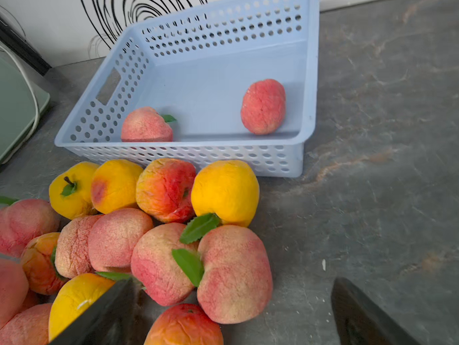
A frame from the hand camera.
[request] Nudge the orange-red peach at column 236, row 284 a little leftward in the picture: are the orange peach at column 118, row 229 and the orange-red peach at column 236, row 284 then further apart or closer together?
[reply] Closer together.
[request] From the camera's view, to catch the orange peach at column 118, row 229 before it topples sideways into the orange-red peach at column 236, row 284, put the support on its left or right side?
[reply] Right.
